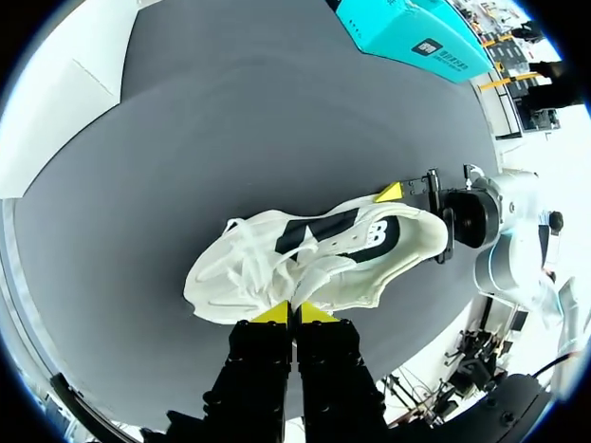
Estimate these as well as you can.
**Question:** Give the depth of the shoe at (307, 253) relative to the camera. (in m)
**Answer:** 0.179 m

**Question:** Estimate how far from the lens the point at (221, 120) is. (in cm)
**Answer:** 21.2 cm

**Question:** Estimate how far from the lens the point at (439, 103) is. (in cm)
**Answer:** 31.2 cm

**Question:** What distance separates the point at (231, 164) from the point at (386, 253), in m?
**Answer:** 0.220 m

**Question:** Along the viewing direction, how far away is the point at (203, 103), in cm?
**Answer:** 20.3 cm

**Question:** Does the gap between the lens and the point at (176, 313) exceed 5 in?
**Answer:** yes

